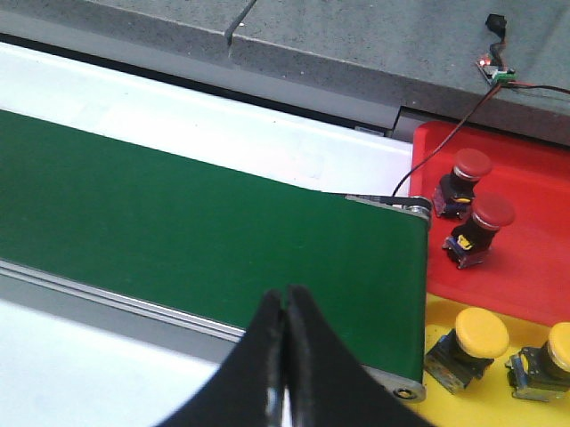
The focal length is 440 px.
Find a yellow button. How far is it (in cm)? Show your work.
Location: (482, 333)
Endpoints: (456, 333), (508, 333)
Span in the image = 508 - 456 = 52 px
True span ≈ 3.6 cm
Distance from the camera = focal length × true span / span in the image = 440 × 3.6 / 52 = 30.5 cm
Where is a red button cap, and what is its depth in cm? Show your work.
Location: (493, 211)
Endpoints: (472, 211), (514, 211)
Span in the image = 514 - 472 = 42 px
True span ≈ 3.6 cm
Distance from the camera = focal length × true span / span in the image = 440 × 3.6 / 42 = 37.7 cm
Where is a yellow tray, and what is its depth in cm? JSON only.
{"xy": [487, 404], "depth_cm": 35.4}
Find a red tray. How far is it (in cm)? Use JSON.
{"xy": [521, 282], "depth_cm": 43.3}
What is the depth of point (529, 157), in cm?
52.9
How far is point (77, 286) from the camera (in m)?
0.317
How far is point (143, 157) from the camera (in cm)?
40.2
